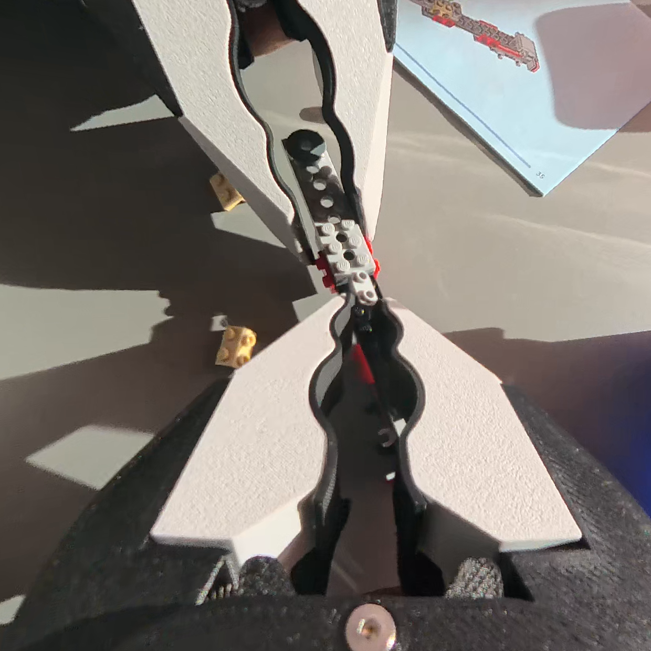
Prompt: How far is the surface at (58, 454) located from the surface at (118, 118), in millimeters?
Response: 148

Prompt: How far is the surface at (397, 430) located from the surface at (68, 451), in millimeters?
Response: 123

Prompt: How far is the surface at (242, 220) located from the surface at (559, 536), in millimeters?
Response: 169

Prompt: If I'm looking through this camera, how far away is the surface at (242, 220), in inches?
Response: 7.6

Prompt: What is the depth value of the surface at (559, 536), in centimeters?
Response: 6.0

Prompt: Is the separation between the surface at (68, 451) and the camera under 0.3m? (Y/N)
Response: Y.

